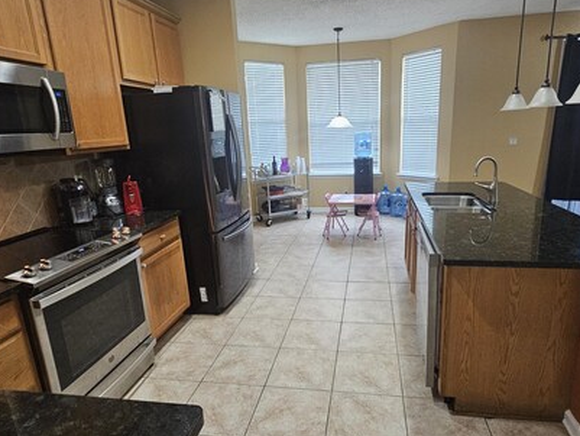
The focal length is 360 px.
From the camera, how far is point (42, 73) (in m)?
1.86

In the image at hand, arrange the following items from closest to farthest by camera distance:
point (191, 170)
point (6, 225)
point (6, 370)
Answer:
1. point (6, 370)
2. point (6, 225)
3. point (191, 170)

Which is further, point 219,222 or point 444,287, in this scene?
point 219,222

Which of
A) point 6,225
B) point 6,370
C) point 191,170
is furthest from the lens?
point 191,170

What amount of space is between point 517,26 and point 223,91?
3.84m

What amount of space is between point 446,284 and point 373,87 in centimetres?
468

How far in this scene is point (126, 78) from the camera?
255 centimetres

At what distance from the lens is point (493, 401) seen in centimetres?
175

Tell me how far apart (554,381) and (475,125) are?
3.80 meters

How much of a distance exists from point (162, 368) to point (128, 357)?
0.99ft

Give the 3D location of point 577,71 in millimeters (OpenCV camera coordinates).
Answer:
(3486, -1762, 4239)

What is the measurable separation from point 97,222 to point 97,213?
7.6 inches

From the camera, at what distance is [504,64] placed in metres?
4.43

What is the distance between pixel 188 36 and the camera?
3.19m

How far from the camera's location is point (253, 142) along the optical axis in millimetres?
5817

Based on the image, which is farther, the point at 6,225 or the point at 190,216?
the point at 190,216

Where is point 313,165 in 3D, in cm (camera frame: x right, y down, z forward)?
(41, -88, 616)

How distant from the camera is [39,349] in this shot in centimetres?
159

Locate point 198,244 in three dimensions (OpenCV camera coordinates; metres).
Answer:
(-0.68, 0.20, 2.79)

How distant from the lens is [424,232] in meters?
2.09

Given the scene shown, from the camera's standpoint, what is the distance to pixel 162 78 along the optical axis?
2953 millimetres

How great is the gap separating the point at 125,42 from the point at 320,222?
3796mm

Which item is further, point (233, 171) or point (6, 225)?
point (233, 171)
